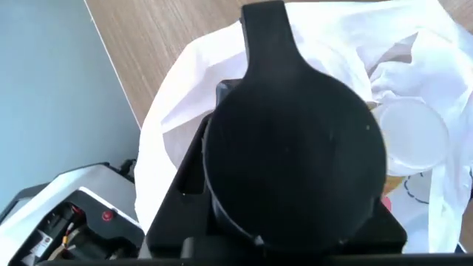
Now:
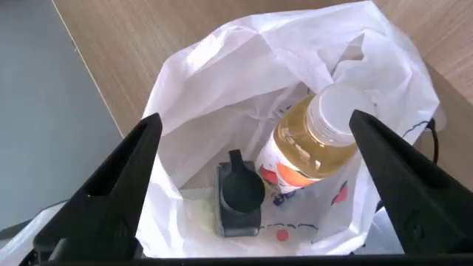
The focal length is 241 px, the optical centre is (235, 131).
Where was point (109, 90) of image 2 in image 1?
[125, 68]
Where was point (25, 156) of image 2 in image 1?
[45, 119]
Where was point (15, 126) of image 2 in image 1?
[36, 88]
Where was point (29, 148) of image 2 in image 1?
[48, 111]
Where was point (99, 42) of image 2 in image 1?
[116, 12]
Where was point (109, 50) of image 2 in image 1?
[126, 23]
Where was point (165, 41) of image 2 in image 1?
[187, 15]
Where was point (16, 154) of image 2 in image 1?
[37, 116]
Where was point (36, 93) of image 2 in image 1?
[56, 56]
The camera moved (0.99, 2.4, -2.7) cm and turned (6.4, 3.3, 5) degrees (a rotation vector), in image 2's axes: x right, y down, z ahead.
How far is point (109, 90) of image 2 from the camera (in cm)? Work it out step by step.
In image 1: (125, 68)
Lens distortion: small
Without the rotation = (125, 68) rotated by (-6.4, -3.3, -5) degrees = (106, 105)
Disparity in y = 105 - 90 = 15 px
Pixels from centre = 105 - 131 = -26 px
Depth = (focal length × move down - pixels from centre × move ahead) / disparity = (241 × 2.4 - (-26) × (-2.7)) / 15 = (578.4 - 70.2) / 15 = 508.2 / 15 = 33.9 cm
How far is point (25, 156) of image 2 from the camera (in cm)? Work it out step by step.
In image 1: (45, 119)
Lens distortion: small
Without the rotation = (45, 119) rotated by (-6.4, -3.3, -5) degrees = (21, 164)
Disparity in y = 164 - 156 = 8 px, too small to triangulate
Estimated depth ≈ 91.9 cm
